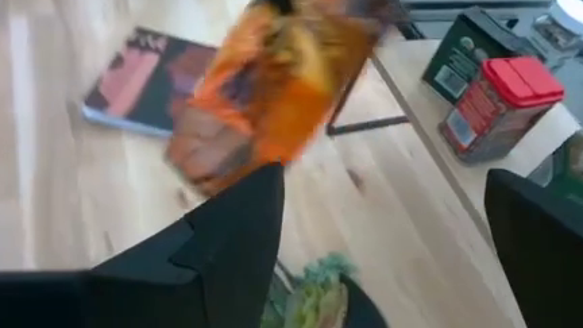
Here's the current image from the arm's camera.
Suppose the lens faces north horizontally: is the red-lidded tin at (514, 91) more to the east or west of the image centre?
Answer:
east
Someone directly in front of the camera, looking back at it, wants to face the red-lidded tin at (514, 91). Should they turn right or left?
Answer:
left
